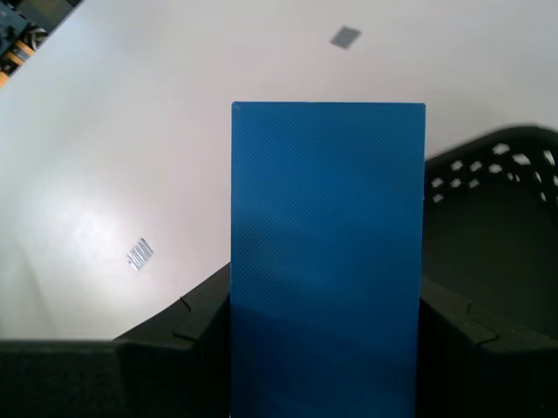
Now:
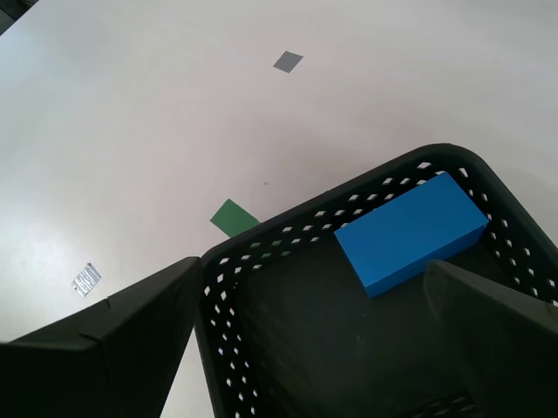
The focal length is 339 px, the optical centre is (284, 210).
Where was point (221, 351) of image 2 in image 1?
moved
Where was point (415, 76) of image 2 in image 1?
[488, 50]
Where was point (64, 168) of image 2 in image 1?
[119, 146]
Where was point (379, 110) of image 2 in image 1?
[444, 88]
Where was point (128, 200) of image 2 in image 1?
[179, 179]
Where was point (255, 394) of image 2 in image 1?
moved
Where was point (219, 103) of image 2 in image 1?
[271, 81]
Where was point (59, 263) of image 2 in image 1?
[114, 237]
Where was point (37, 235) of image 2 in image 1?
[95, 209]
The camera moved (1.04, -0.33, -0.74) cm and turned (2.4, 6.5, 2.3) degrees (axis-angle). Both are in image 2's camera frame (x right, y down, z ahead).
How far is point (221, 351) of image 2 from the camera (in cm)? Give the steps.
Same point in image 1: it moved, so can't triangulate
Depth by eye: about 22.0 cm
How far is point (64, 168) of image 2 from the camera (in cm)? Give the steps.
Same point in image 1: (119, 146)
Lens distortion: small
With the camera's turn undone = (119, 146) rotated by (-2.4, -6.5, -2.3) degrees = (67, 165)
Shift in x = 67 - 64 = 3 px, too small to triangulate
Depth by eye: about 37.8 cm
